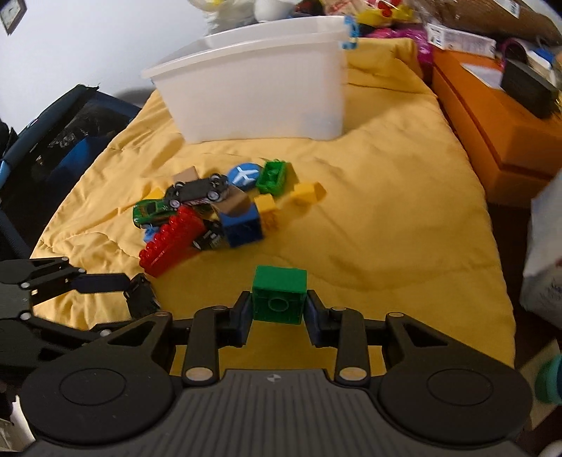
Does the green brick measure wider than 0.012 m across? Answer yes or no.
Yes.
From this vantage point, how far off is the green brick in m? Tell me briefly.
Looks like 0.128 m.
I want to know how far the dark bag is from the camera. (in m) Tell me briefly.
Depth: 0.800 m.
